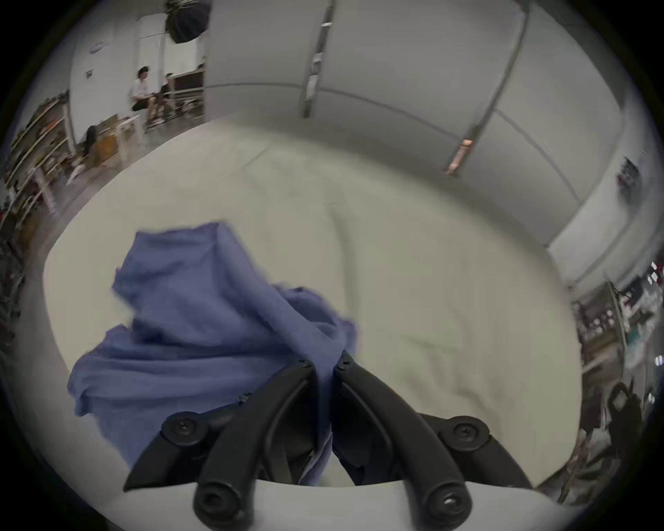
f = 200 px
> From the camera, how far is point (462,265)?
38.3 cm
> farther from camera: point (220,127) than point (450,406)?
yes
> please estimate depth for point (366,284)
30.0 cm
